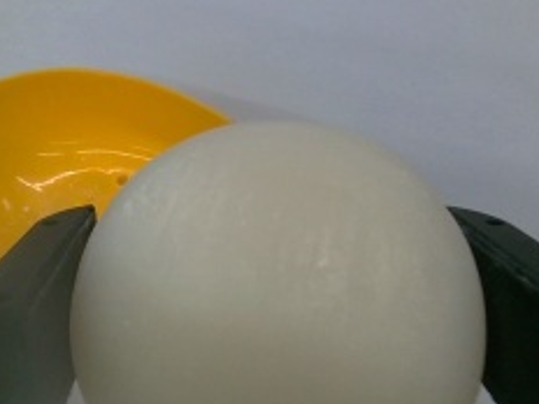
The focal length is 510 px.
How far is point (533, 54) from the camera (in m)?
0.21
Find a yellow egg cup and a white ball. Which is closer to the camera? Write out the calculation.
Yellow egg cup: at (36, 145), depth ≈ 17.8 cm
White ball: at (279, 330), depth ≈ 6.4 cm
Depths: 6.4 < 17.8
Closer to the camera: white ball
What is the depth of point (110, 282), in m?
0.07
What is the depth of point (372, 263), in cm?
6.8
